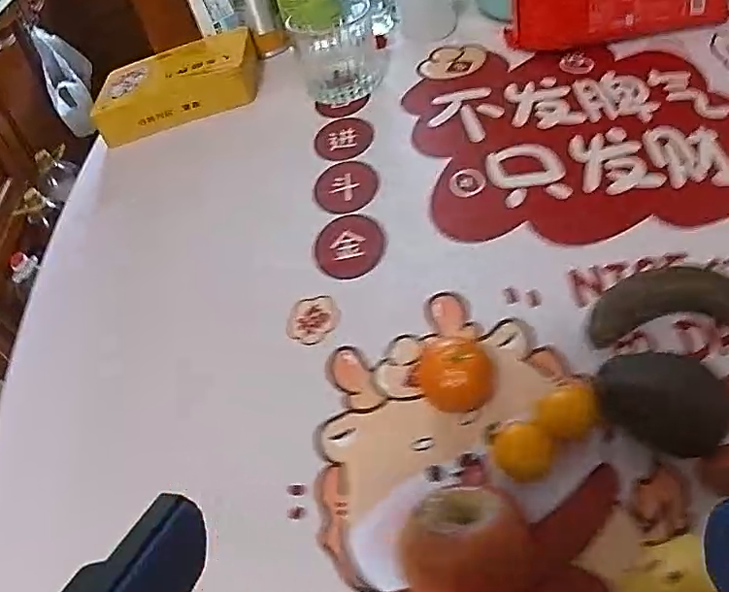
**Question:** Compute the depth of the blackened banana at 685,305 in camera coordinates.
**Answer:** Its depth is about 334 millimeters.

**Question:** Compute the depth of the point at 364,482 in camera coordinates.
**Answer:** Its depth is about 331 millimeters.

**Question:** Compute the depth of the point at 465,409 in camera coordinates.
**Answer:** Its depth is about 332 millimeters.

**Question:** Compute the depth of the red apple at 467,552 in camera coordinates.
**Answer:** Its depth is about 245 millimeters.

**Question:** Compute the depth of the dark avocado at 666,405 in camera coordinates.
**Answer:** Its depth is about 273 millimeters.

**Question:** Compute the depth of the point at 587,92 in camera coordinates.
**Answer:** Its depth is about 511 millimeters.

